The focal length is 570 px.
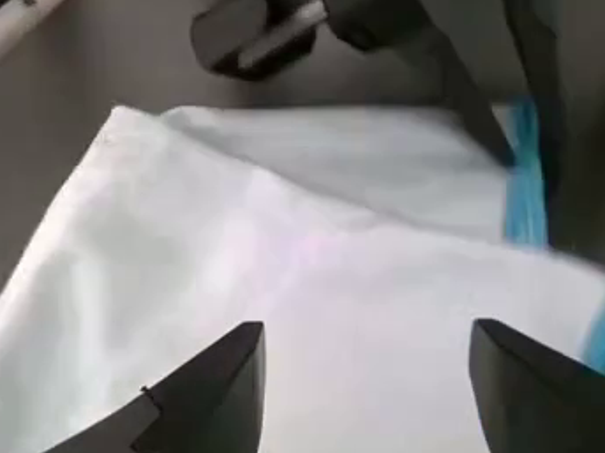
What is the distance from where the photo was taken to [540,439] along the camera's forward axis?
78mm

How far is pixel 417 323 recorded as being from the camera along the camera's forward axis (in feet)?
0.576

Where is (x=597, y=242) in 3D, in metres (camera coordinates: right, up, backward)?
(0.093, -0.005, -0.177)

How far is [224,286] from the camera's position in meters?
0.202

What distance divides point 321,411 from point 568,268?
0.286 feet

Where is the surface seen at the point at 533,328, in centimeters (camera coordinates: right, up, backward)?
(6.8, -3.0, -16.6)

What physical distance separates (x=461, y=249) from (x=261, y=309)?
0.070 meters

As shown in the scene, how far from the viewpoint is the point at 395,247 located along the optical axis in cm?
19.5

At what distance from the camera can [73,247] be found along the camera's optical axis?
232 millimetres

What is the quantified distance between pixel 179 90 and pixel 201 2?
7.4 cm

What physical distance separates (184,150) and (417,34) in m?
0.108

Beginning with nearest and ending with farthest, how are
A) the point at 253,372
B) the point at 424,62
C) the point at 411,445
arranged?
1. the point at 253,372
2. the point at 411,445
3. the point at 424,62

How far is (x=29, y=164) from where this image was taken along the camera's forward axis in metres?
0.273

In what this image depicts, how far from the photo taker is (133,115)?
10.55 inches

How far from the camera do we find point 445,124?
222 millimetres

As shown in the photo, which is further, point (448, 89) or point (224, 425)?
point (448, 89)

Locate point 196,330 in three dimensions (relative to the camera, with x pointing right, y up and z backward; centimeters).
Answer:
(-3.6, -3.6, -19.4)

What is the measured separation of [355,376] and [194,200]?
0.101m

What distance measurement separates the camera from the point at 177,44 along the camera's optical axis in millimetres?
304

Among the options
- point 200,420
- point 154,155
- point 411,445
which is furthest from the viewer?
point 154,155

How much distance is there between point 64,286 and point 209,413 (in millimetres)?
173

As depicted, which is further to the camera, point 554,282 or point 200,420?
point 554,282

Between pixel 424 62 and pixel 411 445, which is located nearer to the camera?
pixel 411 445
